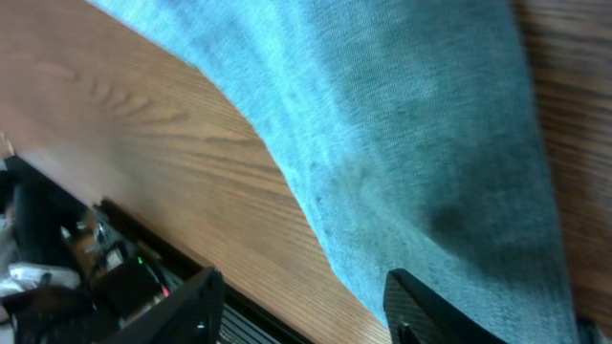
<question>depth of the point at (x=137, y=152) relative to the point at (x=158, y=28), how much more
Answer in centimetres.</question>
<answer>Around 12.4 cm, I think.</answer>
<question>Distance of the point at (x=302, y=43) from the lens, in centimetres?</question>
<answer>14.4 cm from the camera.</answer>
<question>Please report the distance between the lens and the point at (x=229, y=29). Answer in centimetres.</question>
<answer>Approximately 17.5 cm.</answer>
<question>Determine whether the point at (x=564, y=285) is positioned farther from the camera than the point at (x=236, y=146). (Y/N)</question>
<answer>N</answer>
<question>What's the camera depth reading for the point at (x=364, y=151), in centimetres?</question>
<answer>15.1 cm from the camera.</answer>
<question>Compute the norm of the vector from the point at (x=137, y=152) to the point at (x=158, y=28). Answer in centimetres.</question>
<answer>About 16.8 cm apart.</answer>
